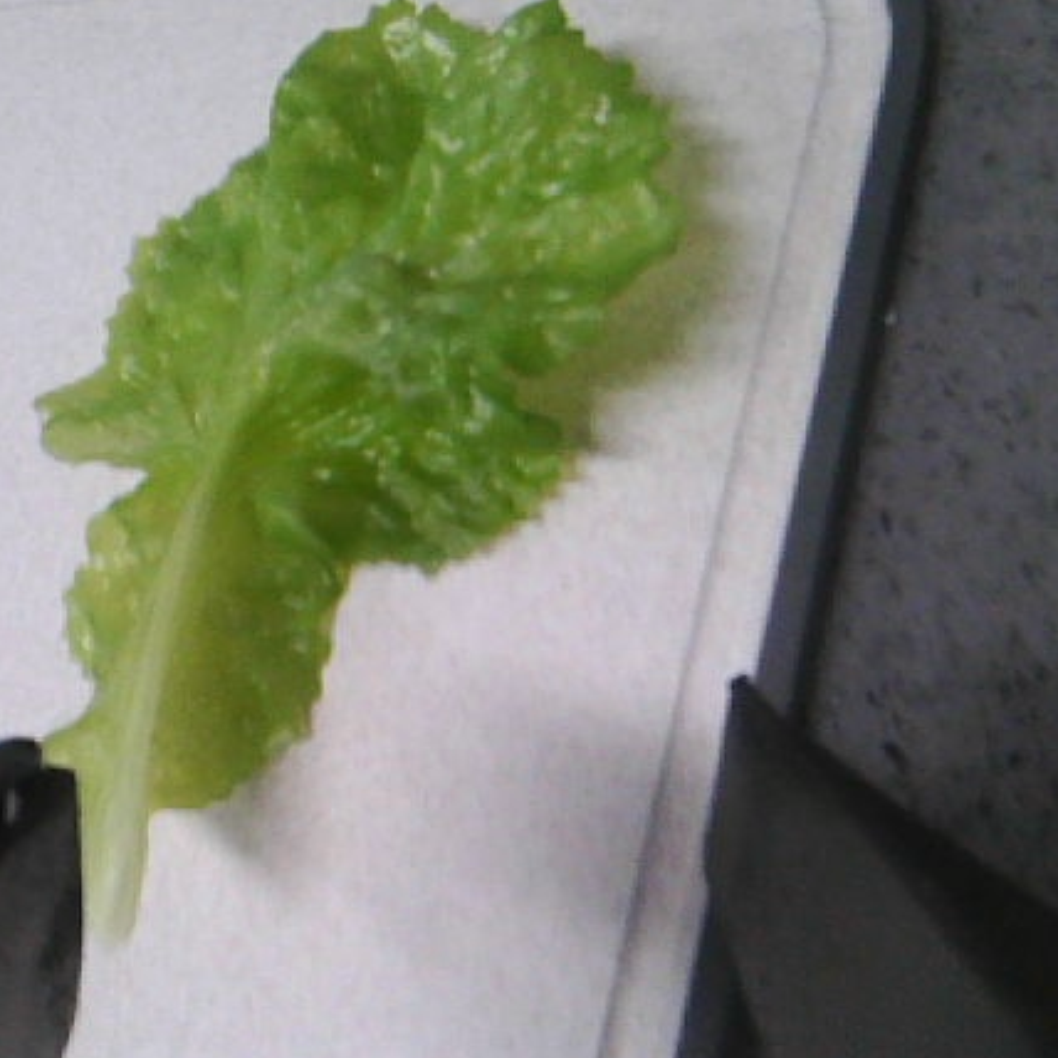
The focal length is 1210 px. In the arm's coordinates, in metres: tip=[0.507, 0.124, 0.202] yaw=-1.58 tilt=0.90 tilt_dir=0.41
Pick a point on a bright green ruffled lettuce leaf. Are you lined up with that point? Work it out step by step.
Bright green ruffled lettuce leaf: at (330, 332)
Where the gripper would land, going straight down: (632, 897)
Offset right in the image ≈ -0.035 m
Offset up in the image ≈ 0.093 m
Image right, in the arm's axes = (cos(yaw), sin(yaw)) = (cos(-1.58), sin(-1.58)) = (-0.009, -1.000)
Image up, in the arm's axes = (-sin(yaw), cos(yaw)) = (1.000, -0.009)
Move = offset right × image right + offset up × image up = -0.035 × (-0.009, -1.000) + 0.093 × (1.000, -0.009) = (0.093, 0.034) m
New position = tip + move = (0.507, 0.124) + (0.093, 0.034) = (0.600, 0.158) m
Length of the move = √(0.093² + 0.034²) = 0.099 m
Lined up (within 0.02 m)? 0.099 ≥ 0.02, so no
